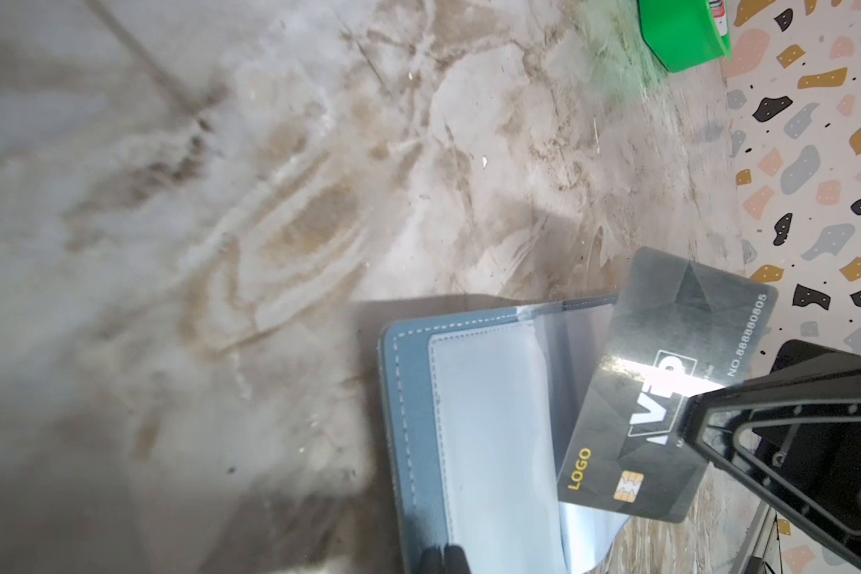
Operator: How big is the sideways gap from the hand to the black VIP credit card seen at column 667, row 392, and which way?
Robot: Right by 3.0 in
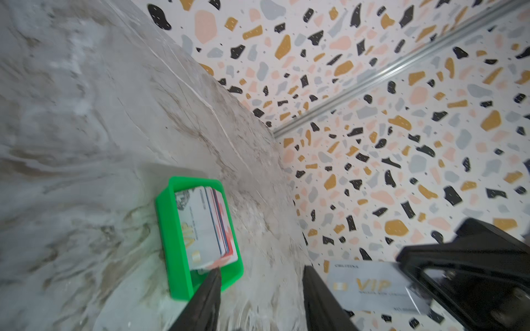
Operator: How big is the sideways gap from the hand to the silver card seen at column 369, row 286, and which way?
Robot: Right by 3.4 in
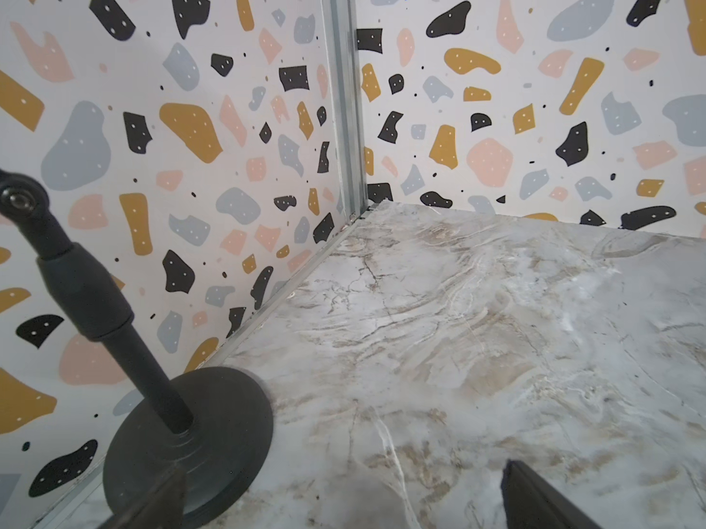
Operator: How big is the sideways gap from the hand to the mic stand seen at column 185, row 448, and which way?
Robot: Left by 4.1 in
